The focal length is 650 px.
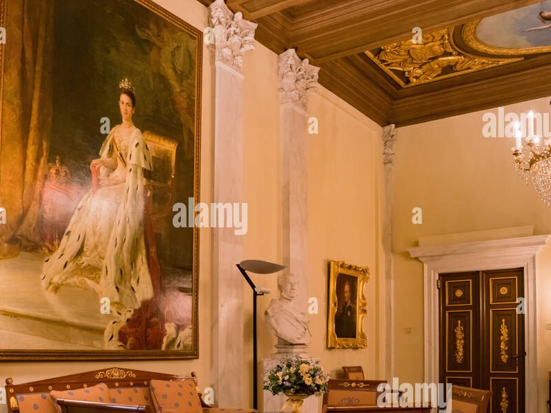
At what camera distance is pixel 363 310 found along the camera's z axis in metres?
10.6

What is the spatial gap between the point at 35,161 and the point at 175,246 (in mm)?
1940

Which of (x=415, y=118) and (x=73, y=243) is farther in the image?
(x=415, y=118)

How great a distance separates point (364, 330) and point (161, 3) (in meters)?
6.34

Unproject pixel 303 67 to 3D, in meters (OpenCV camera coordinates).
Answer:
(0.37, -1.94, 9.32)

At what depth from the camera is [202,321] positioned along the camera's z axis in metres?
7.08

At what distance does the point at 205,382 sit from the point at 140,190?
2.28 metres

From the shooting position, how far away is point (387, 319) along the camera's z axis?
11.6 meters

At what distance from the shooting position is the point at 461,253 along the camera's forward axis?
11.2 meters

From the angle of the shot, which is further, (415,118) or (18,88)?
(415,118)

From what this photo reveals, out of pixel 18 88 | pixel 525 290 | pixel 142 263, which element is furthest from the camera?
pixel 525 290

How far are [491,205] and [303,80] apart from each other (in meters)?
4.16

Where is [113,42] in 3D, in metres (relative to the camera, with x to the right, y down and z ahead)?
(-1.57, -1.58, 6.23)

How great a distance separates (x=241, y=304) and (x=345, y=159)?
4092mm

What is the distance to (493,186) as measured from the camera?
1132 centimetres

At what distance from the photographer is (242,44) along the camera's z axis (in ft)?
26.4

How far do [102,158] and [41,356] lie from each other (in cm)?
191

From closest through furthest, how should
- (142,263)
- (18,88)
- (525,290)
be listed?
(18,88)
(142,263)
(525,290)

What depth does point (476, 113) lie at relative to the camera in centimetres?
1172

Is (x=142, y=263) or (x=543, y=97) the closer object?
(x=142, y=263)

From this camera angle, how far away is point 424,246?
11.7 meters

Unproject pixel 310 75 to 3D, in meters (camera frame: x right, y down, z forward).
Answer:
(0.47, -1.85, 9.43)

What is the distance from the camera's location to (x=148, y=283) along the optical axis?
20.6ft
